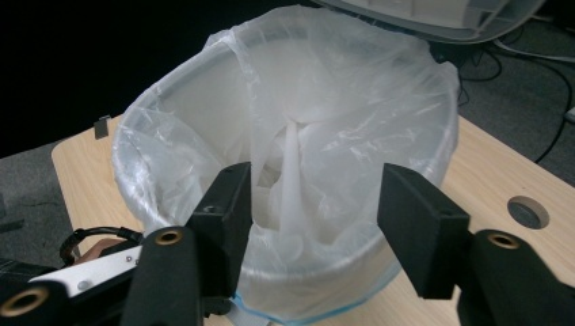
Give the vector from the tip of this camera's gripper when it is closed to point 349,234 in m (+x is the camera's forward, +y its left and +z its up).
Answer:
(0.021, -0.019, -0.026)

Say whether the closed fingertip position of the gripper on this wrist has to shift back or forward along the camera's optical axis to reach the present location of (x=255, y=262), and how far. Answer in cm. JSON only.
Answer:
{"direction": "forward", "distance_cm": 2.0}

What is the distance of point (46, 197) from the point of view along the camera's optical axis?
47.44 inches

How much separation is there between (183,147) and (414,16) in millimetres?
176

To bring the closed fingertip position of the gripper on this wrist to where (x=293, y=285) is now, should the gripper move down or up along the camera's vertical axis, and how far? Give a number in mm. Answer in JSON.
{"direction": "down", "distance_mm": 47}

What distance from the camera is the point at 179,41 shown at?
1.01 metres

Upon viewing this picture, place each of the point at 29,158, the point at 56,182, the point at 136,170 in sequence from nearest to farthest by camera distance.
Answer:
the point at 136,170 → the point at 56,182 → the point at 29,158

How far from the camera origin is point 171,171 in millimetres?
173

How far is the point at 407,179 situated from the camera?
0.284 ft

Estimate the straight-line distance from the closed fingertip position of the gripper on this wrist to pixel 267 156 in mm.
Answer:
154

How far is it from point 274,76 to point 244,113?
41 millimetres

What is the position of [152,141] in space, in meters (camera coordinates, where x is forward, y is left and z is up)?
(0.182, 0.083, 0.013)

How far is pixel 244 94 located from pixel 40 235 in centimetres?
128.9

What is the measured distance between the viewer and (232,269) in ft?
0.25

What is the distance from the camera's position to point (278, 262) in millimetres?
132

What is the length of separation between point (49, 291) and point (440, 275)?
0.280 ft

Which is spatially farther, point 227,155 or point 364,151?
point 227,155

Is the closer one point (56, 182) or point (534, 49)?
point (56, 182)

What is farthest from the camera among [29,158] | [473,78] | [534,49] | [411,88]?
[534,49]

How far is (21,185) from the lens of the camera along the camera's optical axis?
124.9cm

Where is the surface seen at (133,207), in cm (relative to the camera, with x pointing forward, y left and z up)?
(15.8, 8.3, -2.4)

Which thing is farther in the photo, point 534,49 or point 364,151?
point 534,49

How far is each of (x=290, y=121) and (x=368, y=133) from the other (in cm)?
7.2

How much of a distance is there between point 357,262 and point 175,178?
4.33 inches

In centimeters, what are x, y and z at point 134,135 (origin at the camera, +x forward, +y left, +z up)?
(18.1, 9.4, 1.7)

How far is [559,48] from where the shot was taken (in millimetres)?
1644

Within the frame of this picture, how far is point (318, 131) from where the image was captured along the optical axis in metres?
0.24
